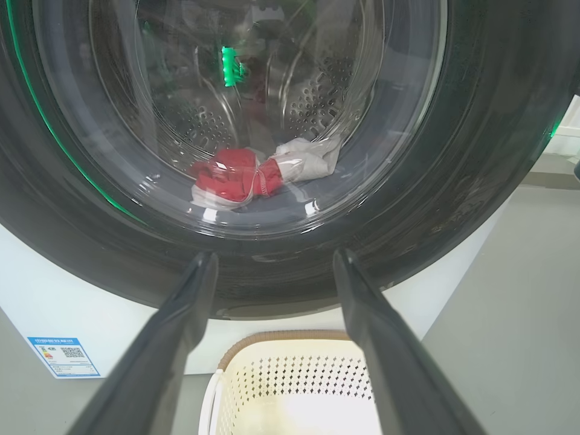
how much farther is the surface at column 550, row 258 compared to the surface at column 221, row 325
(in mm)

The surface at column 550, row 258 is farther by 455 mm.

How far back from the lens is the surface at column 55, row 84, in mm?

Estimated at 214 mm.

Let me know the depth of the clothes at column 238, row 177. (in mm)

The depth is 345 mm.

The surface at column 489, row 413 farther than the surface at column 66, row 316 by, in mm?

Looks like 135 mm.

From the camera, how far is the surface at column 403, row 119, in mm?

Depth: 274 mm.

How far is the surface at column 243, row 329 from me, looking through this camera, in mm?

The surface at column 243, row 329 sits about 402 mm away.

